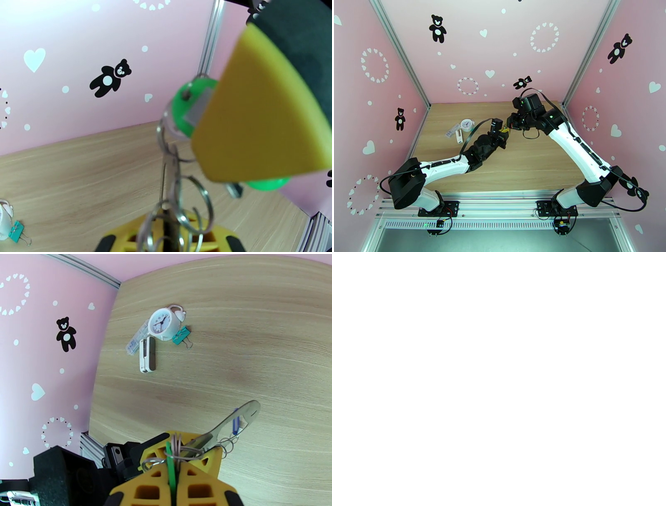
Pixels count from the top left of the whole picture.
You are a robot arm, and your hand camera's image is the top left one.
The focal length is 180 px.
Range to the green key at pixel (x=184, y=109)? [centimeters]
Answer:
6.0 cm
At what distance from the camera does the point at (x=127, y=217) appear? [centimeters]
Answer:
32.6 cm
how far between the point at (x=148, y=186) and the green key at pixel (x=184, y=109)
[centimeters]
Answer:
39.2 cm
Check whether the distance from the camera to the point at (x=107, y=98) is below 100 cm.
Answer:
yes
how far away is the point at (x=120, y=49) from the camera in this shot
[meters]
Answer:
0.485 m
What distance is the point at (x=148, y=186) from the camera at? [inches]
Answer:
16.5 in
